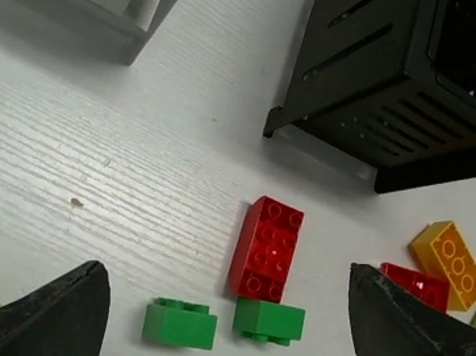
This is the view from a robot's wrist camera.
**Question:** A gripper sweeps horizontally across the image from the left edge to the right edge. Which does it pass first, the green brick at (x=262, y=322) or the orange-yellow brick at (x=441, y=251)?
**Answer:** the green brick

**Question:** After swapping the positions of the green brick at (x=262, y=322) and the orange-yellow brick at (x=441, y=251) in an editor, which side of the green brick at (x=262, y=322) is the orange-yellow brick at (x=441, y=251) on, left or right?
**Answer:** left

